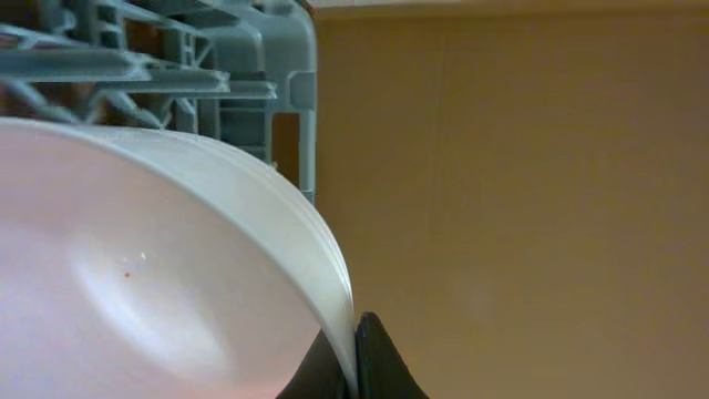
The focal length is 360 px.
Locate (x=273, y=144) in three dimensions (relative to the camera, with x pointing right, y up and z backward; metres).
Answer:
(-0.067, 0.046, -0.309)

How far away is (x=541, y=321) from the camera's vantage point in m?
0.450

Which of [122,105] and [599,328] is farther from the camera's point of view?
[599,328]

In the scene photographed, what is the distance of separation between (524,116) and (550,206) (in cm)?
11.3

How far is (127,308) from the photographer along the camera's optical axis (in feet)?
0.450

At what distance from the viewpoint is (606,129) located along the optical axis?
41.1 centimetres

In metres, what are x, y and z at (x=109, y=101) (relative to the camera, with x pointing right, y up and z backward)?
(-0.144, 0.058, -0.212)

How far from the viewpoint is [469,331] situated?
475 millimetres

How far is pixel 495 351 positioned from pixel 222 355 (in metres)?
0.428

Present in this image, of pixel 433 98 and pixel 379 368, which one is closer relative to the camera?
pixel 379 368

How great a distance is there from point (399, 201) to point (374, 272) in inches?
4.13

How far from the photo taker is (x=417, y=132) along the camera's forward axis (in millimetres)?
470

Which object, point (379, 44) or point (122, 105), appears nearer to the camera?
point (122, 105)

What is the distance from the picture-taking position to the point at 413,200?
0.477 m

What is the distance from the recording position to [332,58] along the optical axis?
0.491 m

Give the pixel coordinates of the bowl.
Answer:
(144, 276)

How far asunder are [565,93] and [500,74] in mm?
77

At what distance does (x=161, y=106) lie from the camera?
0.791 feet
